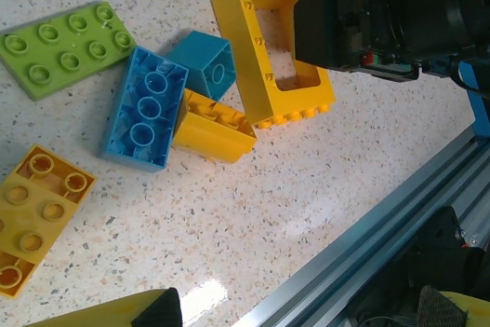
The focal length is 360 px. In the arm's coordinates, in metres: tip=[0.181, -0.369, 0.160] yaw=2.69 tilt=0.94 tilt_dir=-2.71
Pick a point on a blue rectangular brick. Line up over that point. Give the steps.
Blue rectangular brick: at (147, 107)
Going straight down, the gripper lands at: (130, 276)
Gap right in the image ≈ -0.006 m, after correcting for the viewing angle (in raw pixels, the point is right of the landing spot)
Gap up in the image ≈ 0.094 m
Image right, in the arm's axes = (cos(yaw), sin(yaw)) = (cos(2.69), sin(2.69)) = (-0.900, 0.436)
Image up, in the arm's axes = (-sin(yaw), cos(yaw)) = (-0.436, -0.900)
Move = gap right × image right + gap up × image up = -0.006 × (-0.900, 0.436) + 0.094 × (-0.436, -0.900) = (-0.036, -0.087) m
New position = tip + move = (0.181, -0.369) + (-0.036, -0.087) = (0.145, -0.456) m
Length of the move = √((-0.036)² + (-0.087)²) = 0.094 m
Lined up to begin with (within 0.02 m)? 0.094 ≥ 0.02, so no
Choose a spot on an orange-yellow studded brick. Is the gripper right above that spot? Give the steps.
Orange-yellow studded brick: at (31, 207)
Going straight down, the gripper lands at: (130, 276)
Gap right in the image ≈ -0.053 m
Gap up in the image ≈ 0.033 m
Image right, in the arm's axes = (cos(yaw), sin(yaw)) = (cos(2.69), sin(2.69)) = (-0.900, 0.436)
Image up, in the arm's axes = (-sin(yaw), cos(yaw)) = (-0.436, -0.900)
Move = gap right × image right + gap up × image up = -0.053 × (-0.900, 0.436) + 0.033 × (-0.436, -0.900) = (0.033, -0.053) m
New position = tip + move = (0.181, -0.369) + (0.033, -0.053) = (0.214, -0.422) m
Length of the move = √(0.033² + (-0.053)²) = 0.062 m
Lined up (within 0.02 m)? 0.062 ≥ 0.02, so no
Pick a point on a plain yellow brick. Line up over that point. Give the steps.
Plain yellow brick: at (213, 128)
Going straight down, the gripper lands at: (130, 276)
Gap right in the image ≈ 0.027 m
Gap up in the image ≈ 0.084 m
Image right, in the arm's axes = (cos(yaw), sin(yaw)) = (cos(2.69), sin(2.69)) = (-0.900, 0.436)
Image up, in the arm's axes = (-sin(yaw), cos(yaw)) = (-0.436, -0.900)
Move = gap right × image right + gap up × image up = 0.027 × (-0.900, 0.436) + 0.084 × (-0.436, -0.900) = (-0.061, -0.064) m
New position = tip + move = (0.181, -0.369) + (-0.061, -0.064) = (0.120, -0.433) m
Length of the move = √((-0.061)² + (-0.064)²) = 0.088 m
Lined up to begin with (within 0.02 m)? 0.088 ≥ 0.02, so no
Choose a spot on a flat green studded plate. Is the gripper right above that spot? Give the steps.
Flat green studded plate: at (63, 45)
Going straight down, the gripper lands at: (130, 276)
Gap right in the image ≈ -0.049 m
Gap up in the image ≈ 0.120 m
Image right, in the arm's axes = (cos(yaw), sin(yaw)) = (cos(2.69), sin(2.69)) = (-0.900, 0.436)
Image up, in the arm's axes = (-sin(yaw), cos(yaw)) = (-0.436, -0.900)
Move = gap right × image right + gap up × image up = -0.049 × (-0.900, 0.436) + 0.120 × (-0.436, -0.900) = (-0.008, -0.129) m
New position = tip + move = (0.181, -0.369) + (-0.008, -0.129) = (0.173, -0.498) m
Length of the move = √((-0.008)² + (-0.129)²) = 0.129 m
Lined up (within 0.02 m)? 0.129 ≥ 0.02, so no
